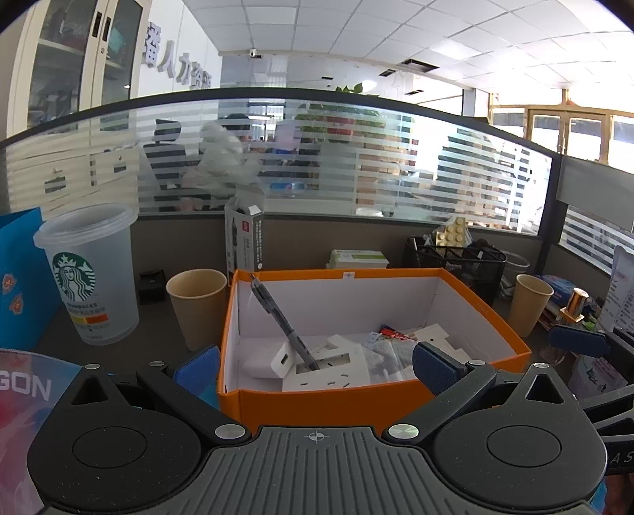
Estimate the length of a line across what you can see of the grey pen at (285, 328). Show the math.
Physical size ~ 12.3 cm
Edge pixels: (252, 280), (314, 370)
Size in the image = sqrt((314 - 252)**2 + (370 - 280)**2) = 109 px
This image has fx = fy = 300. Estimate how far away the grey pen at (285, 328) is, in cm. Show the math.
Depth = focal length * physical size / size in the image = 300 * 12.3 / 109 = 33.9 cm
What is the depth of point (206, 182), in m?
0.466
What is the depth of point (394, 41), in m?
2.963
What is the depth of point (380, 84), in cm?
443.5
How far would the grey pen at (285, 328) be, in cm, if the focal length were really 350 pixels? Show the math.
Depth = focal length * physical size / size in the image = 350 * 12.3 / 109 = 39.5 cm
